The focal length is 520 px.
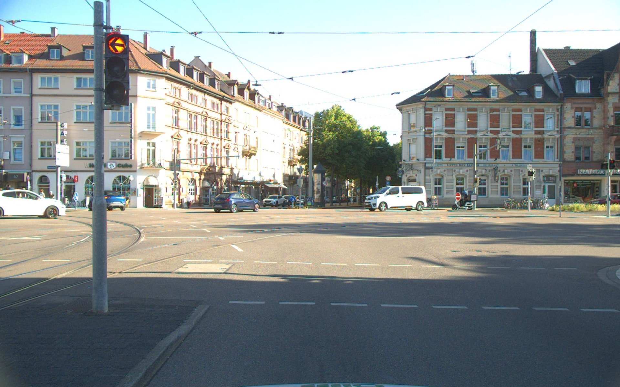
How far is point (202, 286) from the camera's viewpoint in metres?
7.86

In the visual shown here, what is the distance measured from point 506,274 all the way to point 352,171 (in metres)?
70.2

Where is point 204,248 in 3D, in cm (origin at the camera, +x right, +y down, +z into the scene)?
(-275, 138, 1301)

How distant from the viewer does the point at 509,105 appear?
191ft

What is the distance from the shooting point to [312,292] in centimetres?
771

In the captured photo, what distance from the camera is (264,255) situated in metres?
11.6

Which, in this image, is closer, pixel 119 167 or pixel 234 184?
pixel 119 167

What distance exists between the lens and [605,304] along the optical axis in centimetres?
732

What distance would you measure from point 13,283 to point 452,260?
8582 millimetres

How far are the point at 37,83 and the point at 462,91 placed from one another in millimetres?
47184

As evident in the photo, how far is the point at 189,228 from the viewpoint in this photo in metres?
20.1

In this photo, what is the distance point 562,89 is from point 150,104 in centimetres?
4599

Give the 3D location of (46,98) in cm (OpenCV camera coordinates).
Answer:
(-2941, -955, 5701)

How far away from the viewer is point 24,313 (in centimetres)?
601

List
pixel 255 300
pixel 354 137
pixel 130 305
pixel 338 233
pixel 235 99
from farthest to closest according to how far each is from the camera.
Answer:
1. pixel 235 99
2. pixel 354 137
3. pixel 338 233
4. pixel 255 300
5. pixel 130 305

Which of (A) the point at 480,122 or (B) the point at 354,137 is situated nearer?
(A) the point at 480,122

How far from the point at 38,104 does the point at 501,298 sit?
198 feet

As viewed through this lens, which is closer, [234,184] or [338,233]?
[338,233]

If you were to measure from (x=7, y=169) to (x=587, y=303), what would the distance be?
62.2 meters

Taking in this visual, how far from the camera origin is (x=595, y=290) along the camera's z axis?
839 centimetres

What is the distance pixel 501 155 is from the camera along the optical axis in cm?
5815

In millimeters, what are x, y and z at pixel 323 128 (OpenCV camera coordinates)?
(1023, -7715, 67852)

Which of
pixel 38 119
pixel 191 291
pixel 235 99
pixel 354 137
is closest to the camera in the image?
pixel 191 291
